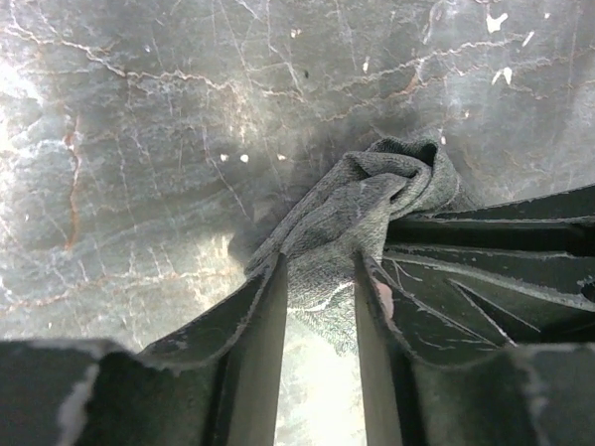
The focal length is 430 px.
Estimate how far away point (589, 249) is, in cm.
13.9
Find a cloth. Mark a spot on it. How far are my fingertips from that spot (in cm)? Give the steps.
Where the fingertips would meet: at (318, 262), depth ≈ 14.9 cm
Cloth: at (392, 180), depth ≈ 15.1 cm
Ahead = object depth - fingertip depth = 15.1 - 14.9 = 0.2 cm
Right of the fingertips ≈ 2.6 cm
Down from the fingertips ≈ -2.9 cm
Total distance = √(ahead² + right² + down²) = √(0.2² + 2.6² + (-2.9)²) = 3.9 cm
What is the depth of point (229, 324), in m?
0.087
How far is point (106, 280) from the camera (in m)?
0.144
